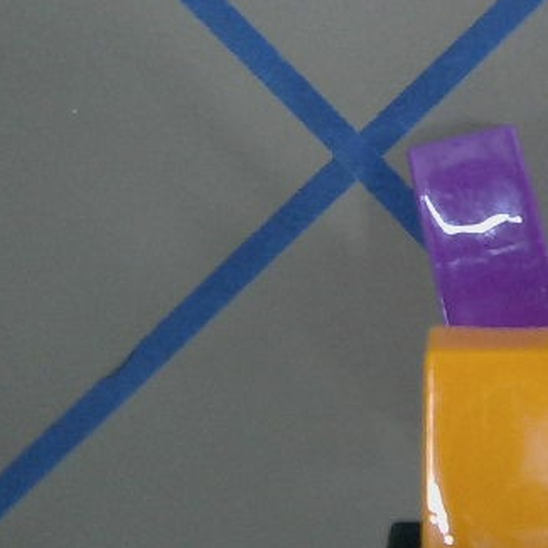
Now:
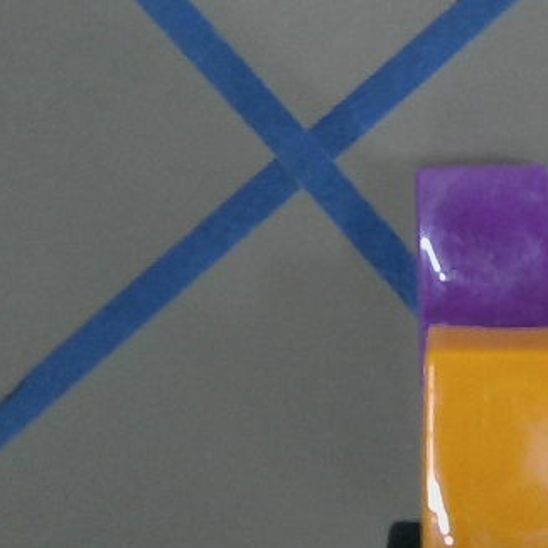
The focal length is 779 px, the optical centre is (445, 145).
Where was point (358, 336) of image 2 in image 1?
[409, 301]
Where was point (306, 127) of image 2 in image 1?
[358, 130]
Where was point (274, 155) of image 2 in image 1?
[332, 155]
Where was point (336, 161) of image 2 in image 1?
[384, 156]
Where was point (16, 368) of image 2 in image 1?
[127, 340]
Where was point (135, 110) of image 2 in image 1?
[216, 123]
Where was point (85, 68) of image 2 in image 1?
[172, 90]
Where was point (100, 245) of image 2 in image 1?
[192, 236]
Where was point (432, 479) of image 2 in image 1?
moved
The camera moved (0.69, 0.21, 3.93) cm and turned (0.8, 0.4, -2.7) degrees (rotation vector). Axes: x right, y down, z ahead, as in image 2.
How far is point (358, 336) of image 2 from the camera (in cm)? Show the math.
In image 1: (409, 301)
Lens distortion: small
With the camera's turn undone = (409, 301) rotated by (-0.8, -0.4, 2.7) degrees = (396, 310)
Parallax in x = 396 - 358 = 38 px
Pixels from centre = 396 - 445 = -49 px
Depth = (focal length * move right - pixels from centre * move ahead) / parallax = (779 * 0.69 - (-49) * 3.93) / 38 = (537.51 - (-192.57)) / 38 = 730.08 / 38 = 19.2 cm
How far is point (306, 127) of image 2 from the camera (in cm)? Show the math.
In image 1: (358, 130)
Lens distortion: small
With the camera's turn undone = (358, 130) rotated by (-0.8, -0.4, 2.7) degrees = (353, 137)
Parallax in x = 353 - 306 = 47 px
Pixels from centre = 353 - 445 = -92 px
Depth = (focal length * move right - pixels from centre * move ahead) / parallax = (779 * 0.69 - (-92) * 3.93) / 47 = (537.51 - (-361.56)) / 47 = 899.07 / 47 = 19.1 cm
